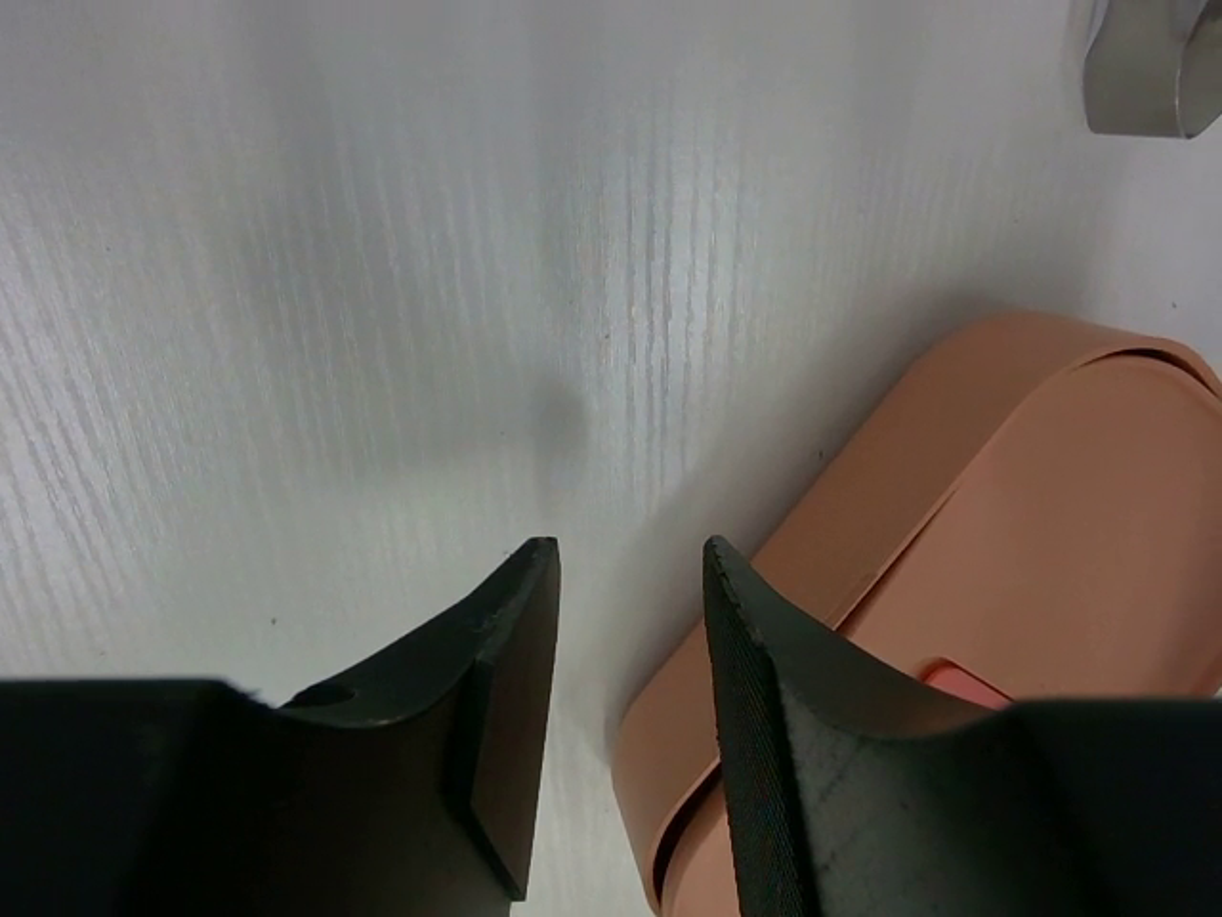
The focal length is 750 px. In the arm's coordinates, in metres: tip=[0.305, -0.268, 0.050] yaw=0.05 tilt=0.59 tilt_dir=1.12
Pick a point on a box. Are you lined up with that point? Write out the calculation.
Box: at (1032, 495)
Where the gripper would land: (580, 486)
Error right in the image ≈ 0.091 m
Error up in the image ≈ 0.004 m
Image right, in the arm's axes = (cos(yaw), sin(yaw)) = (cos(0.05), sin(0.05)) = (0.999, 0.050)
Image up, in the arm's axes = (-sin(yaw), cos(yaw)) = (-0.050, 0.999)
Move = error right × image right + error up × image up = 0.091 × (0.999, 0.050) + 0.004 × (-0.050, 0.999) = (0.091, 0.009) m
Goal = tip + move = (0.305, -0.268) + (0.091, 0.009) = (0.396, -0.259) m
Distance to move = √(0.091² + 0.009²) = 0.091 m
Lined up (within 0.02 m)? 0.091 ≥ 0.02, so no
